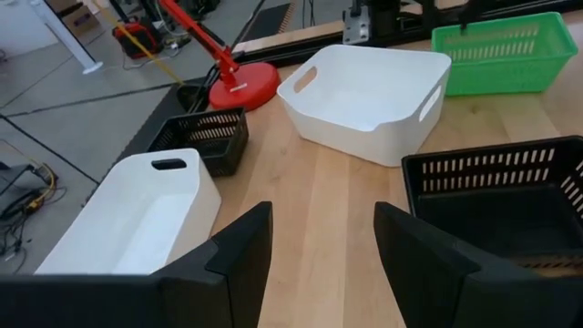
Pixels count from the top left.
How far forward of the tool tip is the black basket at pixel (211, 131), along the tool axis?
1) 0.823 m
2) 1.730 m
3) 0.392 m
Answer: 3)
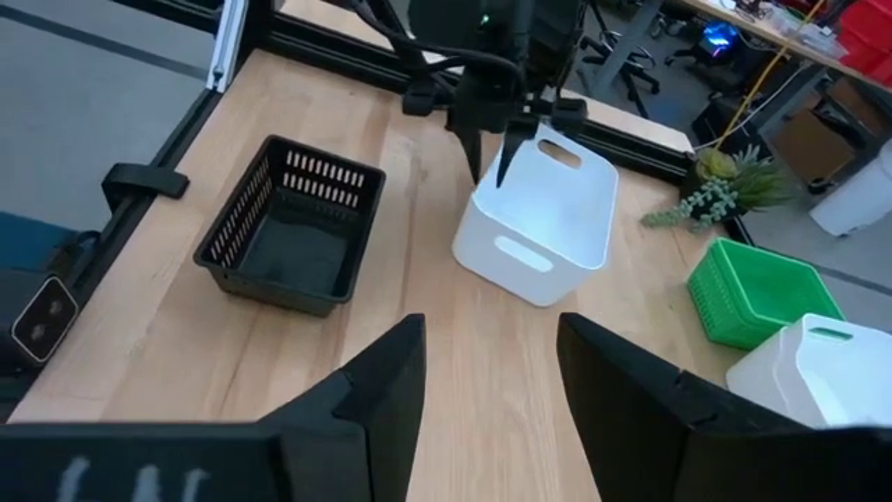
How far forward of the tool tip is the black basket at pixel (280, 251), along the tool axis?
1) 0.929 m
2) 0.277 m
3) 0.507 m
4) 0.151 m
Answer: 2)
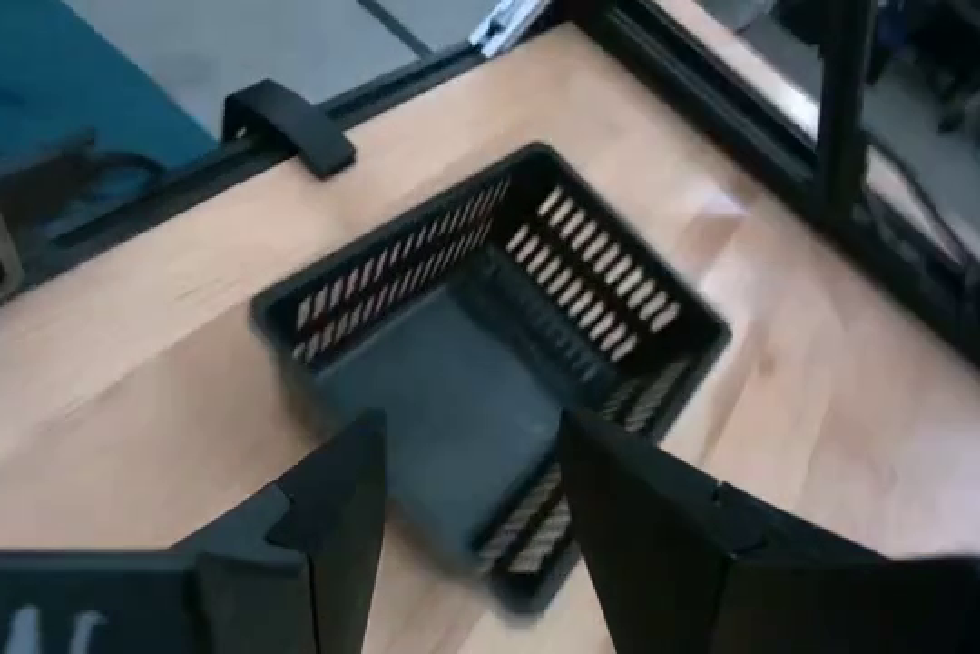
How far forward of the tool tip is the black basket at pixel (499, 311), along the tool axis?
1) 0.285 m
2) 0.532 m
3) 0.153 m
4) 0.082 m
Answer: 3)
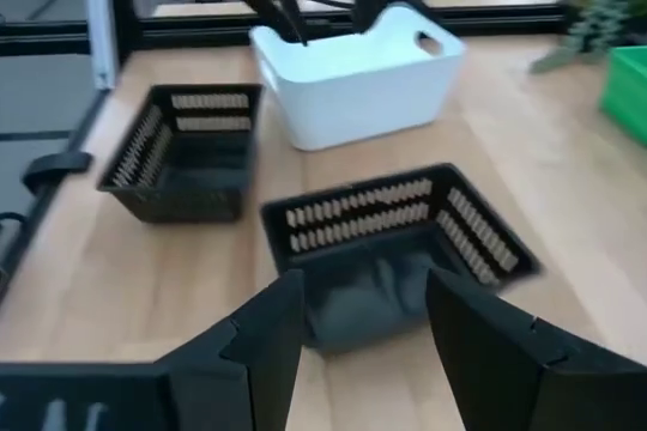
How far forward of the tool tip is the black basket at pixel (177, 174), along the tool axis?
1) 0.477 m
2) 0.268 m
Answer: 2)
